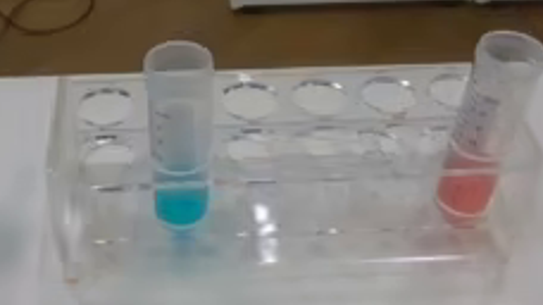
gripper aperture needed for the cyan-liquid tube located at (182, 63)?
0.027 m
